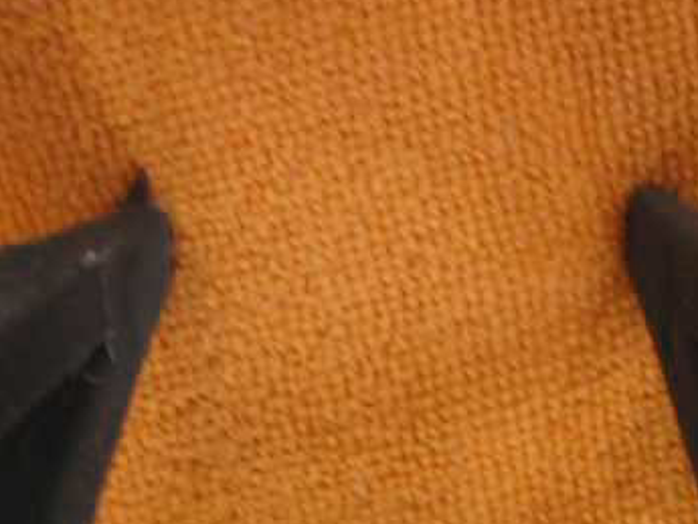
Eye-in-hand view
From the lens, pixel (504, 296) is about 157 millimeters away.
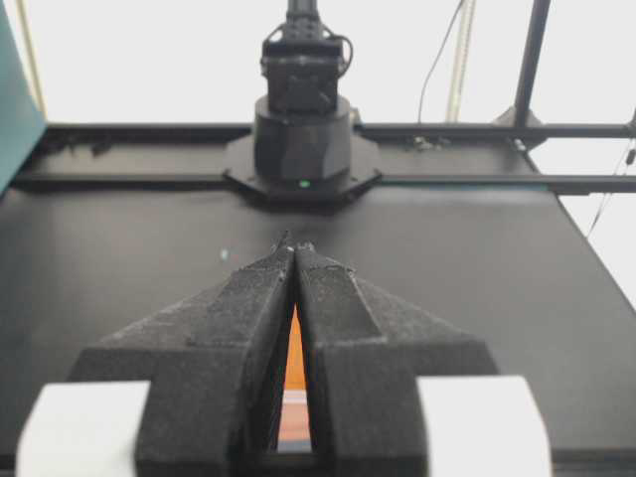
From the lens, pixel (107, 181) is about 818 millimeters away.
